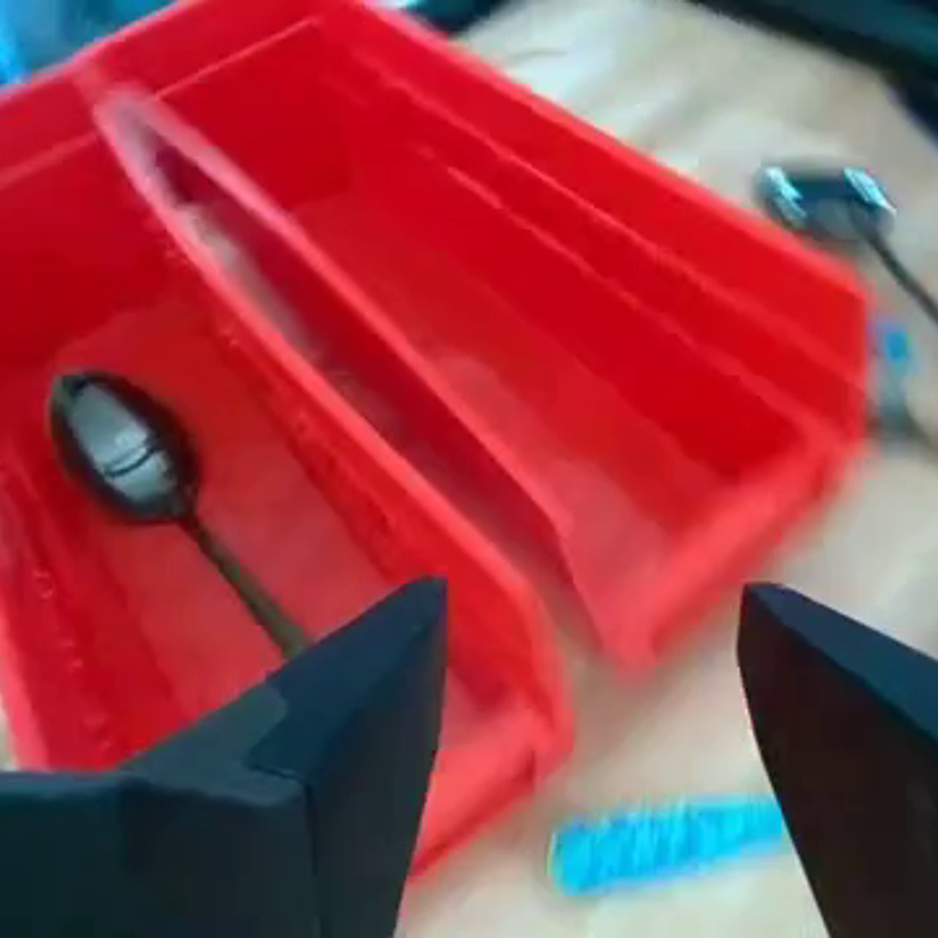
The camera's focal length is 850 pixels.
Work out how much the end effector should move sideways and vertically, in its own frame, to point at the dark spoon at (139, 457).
14.0 centimeters to the left, 4.1 centimeters down.
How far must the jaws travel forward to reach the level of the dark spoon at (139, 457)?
19.0 centimeters.
